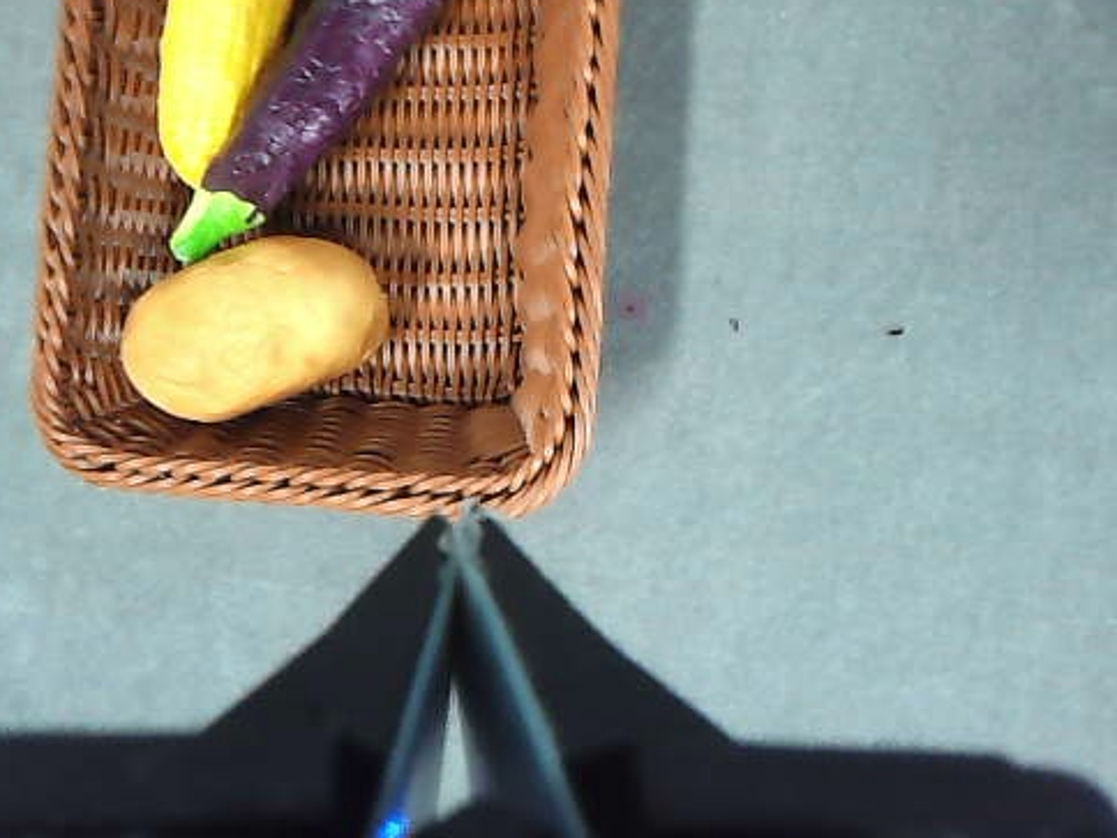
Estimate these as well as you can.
What's the biggest dimension of the potato at column 280, row 315, in inches? 3 in
open gripper how much for the potato at column 280, row 315, in inches? 2 in
what is distance of the basket at column 465, row 188 to the camera
[inches] 15 in
Give me the range from the camera to the potato at column 280, row 315. [inches] 13 in
